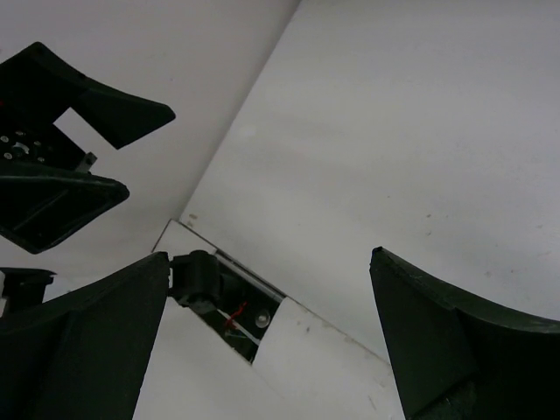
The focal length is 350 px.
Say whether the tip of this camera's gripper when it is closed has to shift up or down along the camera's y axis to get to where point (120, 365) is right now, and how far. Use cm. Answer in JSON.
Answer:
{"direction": "down", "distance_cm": 2.7}

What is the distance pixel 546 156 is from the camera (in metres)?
0.434

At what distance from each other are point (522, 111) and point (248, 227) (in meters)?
0.484

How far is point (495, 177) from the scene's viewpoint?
1.508 ft

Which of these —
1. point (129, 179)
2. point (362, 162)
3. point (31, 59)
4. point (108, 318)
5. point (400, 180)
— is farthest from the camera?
point (129, 179)

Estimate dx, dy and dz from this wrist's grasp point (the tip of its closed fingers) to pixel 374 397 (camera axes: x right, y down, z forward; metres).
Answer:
(0.126, 0.222, 0.297)

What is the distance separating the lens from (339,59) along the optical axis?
71.1 cm

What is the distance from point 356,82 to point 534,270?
439 millimetres

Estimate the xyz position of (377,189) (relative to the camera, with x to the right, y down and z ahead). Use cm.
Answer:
(15.4, -3.7, 55.4)

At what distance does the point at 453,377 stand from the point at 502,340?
2.3 cm

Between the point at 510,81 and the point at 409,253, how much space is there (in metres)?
0.289

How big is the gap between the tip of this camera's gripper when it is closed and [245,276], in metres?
0.506

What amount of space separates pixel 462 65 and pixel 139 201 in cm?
68.0

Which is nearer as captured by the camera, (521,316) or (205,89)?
(521,316)

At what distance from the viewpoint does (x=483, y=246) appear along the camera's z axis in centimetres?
43.8

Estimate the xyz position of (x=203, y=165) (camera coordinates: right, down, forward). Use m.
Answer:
(-0.192, -0.115, 0.849)

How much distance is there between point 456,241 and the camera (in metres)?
0.459

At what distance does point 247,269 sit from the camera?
2.133 ft

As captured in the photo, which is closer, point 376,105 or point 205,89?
point 376,105

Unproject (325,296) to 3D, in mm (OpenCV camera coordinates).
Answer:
(68, 131, 540)

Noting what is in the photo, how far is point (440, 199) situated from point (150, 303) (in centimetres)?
45.8

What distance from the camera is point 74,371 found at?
0.081 metres

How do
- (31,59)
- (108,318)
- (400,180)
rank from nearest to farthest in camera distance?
(108,318) < (31,59) < (400,180)

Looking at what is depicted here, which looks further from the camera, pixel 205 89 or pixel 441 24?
pixel 205 89

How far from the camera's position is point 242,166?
0.764 meters

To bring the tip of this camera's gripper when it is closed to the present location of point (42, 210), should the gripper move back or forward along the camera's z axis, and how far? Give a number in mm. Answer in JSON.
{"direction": "forward", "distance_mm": 74}

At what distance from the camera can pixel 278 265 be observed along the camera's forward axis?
2.006ft
